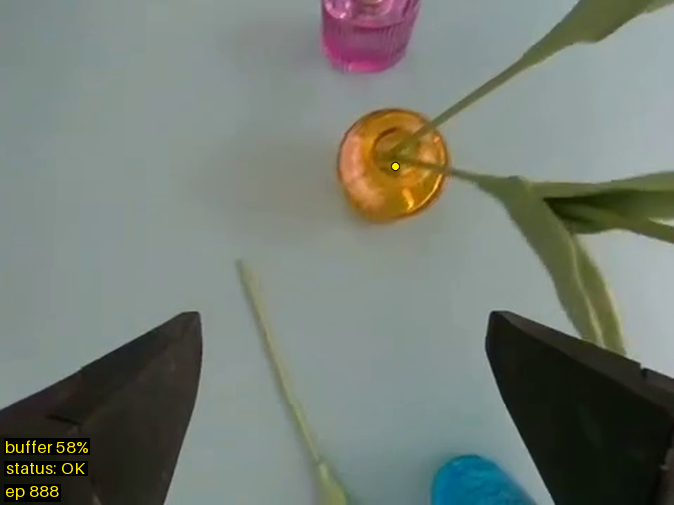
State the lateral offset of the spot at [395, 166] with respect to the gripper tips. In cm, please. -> 3.9cm right
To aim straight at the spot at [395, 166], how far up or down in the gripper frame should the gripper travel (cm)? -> 0.7cm up
